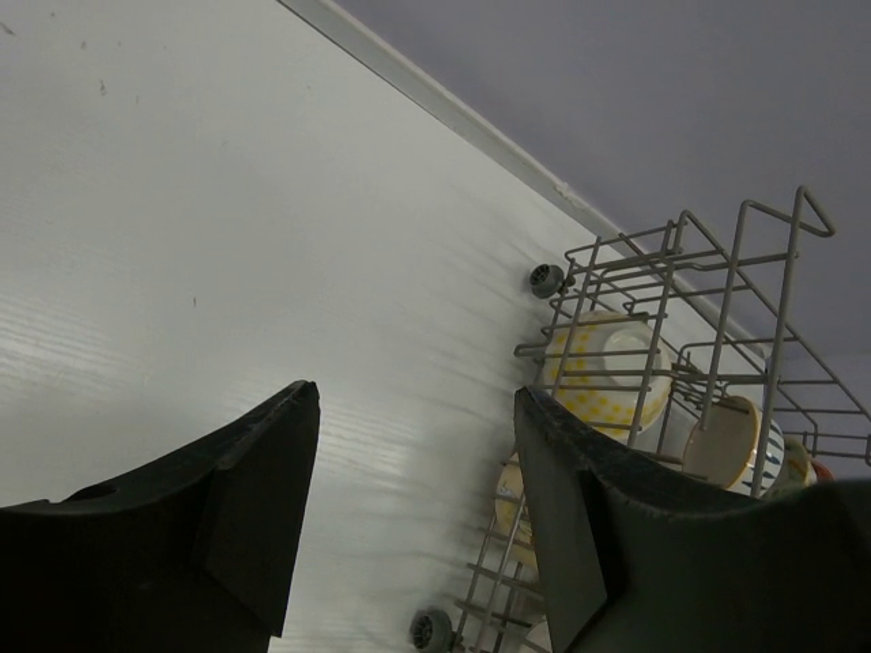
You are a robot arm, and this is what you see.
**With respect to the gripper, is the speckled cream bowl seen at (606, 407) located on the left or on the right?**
Right.

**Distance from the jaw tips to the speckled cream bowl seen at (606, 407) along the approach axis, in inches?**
5.8 inches.

